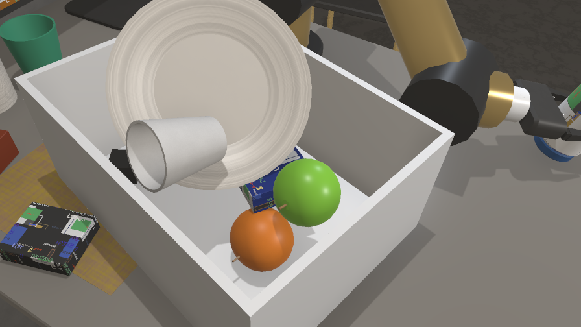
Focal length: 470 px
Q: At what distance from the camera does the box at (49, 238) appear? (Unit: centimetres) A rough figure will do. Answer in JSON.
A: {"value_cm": 56}
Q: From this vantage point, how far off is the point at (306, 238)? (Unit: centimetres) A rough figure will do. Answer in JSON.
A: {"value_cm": 60}
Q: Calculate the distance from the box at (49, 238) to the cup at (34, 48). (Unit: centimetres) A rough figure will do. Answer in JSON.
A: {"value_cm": 33}
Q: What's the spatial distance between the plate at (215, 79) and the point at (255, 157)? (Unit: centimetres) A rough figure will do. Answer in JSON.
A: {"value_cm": 10}
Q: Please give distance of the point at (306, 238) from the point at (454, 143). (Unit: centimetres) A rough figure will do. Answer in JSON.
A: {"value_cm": 23}
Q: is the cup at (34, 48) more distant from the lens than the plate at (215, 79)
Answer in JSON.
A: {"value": true}
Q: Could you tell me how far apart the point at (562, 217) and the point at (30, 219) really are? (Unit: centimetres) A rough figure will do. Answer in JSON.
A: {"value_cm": 71}
